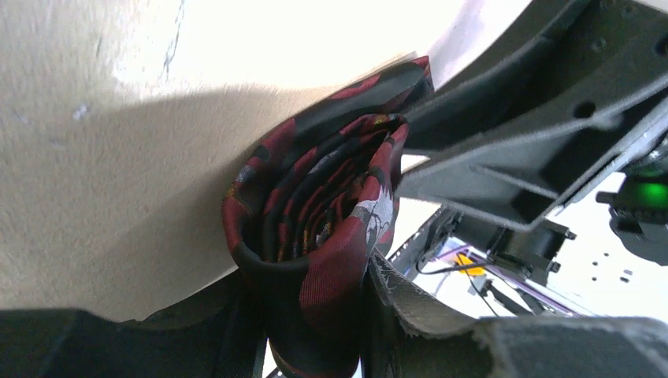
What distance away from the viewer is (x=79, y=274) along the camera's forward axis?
89 millimetres

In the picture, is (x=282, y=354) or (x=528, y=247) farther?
(x=528, y=247)

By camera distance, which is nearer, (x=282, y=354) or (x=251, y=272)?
(x=251, y=272)

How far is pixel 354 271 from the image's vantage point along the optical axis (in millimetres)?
97

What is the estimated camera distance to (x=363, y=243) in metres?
0.10

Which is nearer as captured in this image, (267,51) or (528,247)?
(267,51)

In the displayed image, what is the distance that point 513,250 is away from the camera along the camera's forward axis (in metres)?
0.44

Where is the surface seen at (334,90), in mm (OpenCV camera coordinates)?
(-2, -42, 141)

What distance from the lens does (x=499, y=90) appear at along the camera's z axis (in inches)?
6.69

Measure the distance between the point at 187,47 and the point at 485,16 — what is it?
0.755 ft

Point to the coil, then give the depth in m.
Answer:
(315, 205), 0.138 m

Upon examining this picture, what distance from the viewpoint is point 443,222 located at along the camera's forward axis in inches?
17.75

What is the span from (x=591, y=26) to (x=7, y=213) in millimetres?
217

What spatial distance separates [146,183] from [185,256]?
3.5 cm

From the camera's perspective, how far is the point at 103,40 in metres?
0.07

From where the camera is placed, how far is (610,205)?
240 mm

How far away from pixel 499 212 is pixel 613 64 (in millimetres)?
76

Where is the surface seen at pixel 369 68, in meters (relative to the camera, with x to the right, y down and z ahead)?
(0.014, -0.056, 0.154)
